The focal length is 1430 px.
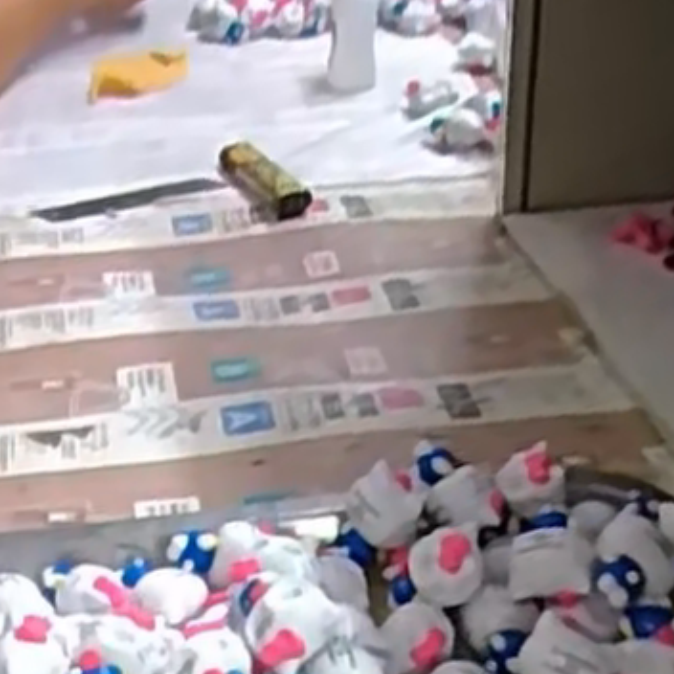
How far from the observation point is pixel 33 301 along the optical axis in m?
0.672

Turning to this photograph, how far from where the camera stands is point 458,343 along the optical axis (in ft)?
2.065

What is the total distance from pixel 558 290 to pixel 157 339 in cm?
18.4

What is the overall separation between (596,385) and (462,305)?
0.092 m

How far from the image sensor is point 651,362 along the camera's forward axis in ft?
1.990

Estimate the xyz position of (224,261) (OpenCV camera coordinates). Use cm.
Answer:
(-5.6, -3.8, 71.2)

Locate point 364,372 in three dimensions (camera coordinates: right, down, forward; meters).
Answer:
(0.011, 0.015, 0.605)

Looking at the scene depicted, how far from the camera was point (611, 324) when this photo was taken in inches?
24.91

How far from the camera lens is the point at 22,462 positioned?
0.558 metres

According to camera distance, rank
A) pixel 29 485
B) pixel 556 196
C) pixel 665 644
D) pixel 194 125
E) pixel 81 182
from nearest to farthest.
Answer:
1. pixel 665 644
2. pixel 29 485
3. pixel 556 196
4. pixel 81 182
5. pixel 194 125

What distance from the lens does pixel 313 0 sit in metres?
1.079

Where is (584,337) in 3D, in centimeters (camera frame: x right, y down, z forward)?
(10.6, 0.1, 62.7)

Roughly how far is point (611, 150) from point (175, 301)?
220mm

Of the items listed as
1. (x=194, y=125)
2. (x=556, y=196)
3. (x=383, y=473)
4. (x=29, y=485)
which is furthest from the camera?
(x=194, y=125)

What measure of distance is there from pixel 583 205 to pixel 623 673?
1.165 ft

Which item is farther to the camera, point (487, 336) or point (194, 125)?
point (194, 125)

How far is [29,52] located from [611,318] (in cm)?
55.5

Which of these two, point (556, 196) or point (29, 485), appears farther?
point (556, 196)

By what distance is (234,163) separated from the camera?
2.617 feet

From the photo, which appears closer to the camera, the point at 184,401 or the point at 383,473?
the point at 383,473

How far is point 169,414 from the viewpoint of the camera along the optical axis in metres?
0.580

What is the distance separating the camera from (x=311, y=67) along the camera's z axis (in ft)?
3.291

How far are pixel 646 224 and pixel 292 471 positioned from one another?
0.820 ft
